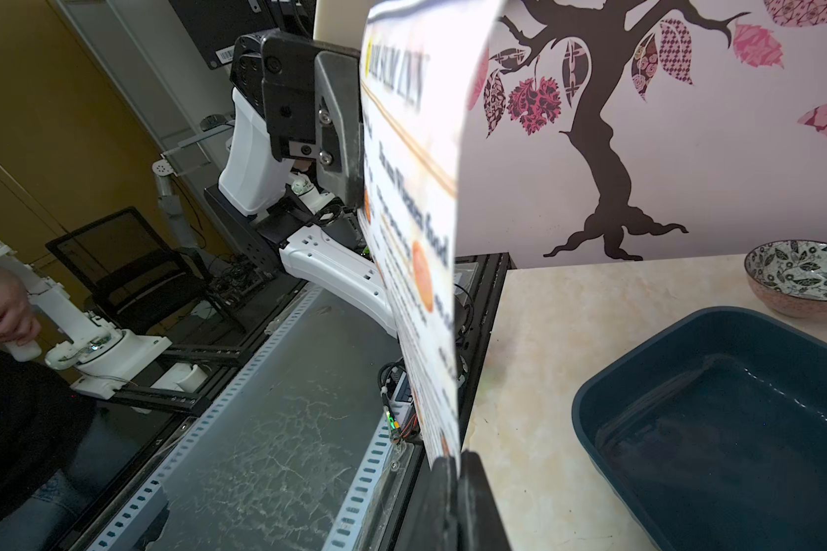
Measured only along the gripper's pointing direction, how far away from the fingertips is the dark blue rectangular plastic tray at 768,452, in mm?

About 160 mm.

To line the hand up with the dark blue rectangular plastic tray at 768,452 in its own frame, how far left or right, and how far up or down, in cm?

Right 29.9 cm / down 19.0 cm.

